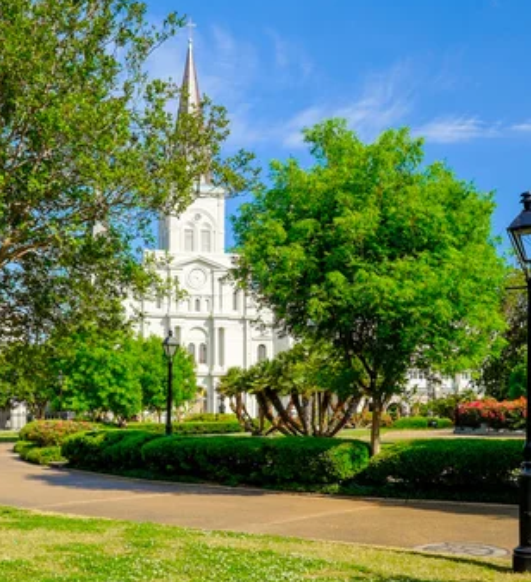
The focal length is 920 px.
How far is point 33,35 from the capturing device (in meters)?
12.3

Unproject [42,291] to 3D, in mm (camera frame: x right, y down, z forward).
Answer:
(-3868, 15, 15844)

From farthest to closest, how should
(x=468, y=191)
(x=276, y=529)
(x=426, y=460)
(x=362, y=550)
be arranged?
1. (x=468, y=191)
2. (x=426, y=460)
3. (x=276, y=529)
4. (x=362, y=550)

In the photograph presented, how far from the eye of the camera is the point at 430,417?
255ft

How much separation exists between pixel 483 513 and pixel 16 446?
2690 cm

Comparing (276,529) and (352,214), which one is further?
(352,214)

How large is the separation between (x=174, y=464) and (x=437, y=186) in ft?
34.2

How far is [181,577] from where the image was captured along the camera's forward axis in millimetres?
10530

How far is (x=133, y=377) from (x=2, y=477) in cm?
3189

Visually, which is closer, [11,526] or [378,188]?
[11,526]

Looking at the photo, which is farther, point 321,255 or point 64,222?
point 321,255

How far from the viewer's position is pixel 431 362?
2226 cm

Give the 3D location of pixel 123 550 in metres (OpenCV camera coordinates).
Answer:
(-1.93, 3.51, 12.66)

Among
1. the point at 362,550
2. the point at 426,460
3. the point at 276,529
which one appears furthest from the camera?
the point at 426,460

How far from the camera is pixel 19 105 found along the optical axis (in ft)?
39.9

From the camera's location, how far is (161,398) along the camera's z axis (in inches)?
2685

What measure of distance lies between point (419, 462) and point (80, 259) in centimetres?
900

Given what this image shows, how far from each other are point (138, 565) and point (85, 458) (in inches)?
756

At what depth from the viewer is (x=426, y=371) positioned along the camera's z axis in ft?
78.5

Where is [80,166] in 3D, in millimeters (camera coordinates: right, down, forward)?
(-2520, -1699, 12361)

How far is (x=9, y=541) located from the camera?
13396mm

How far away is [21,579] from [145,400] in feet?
195

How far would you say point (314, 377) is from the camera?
28.2 m
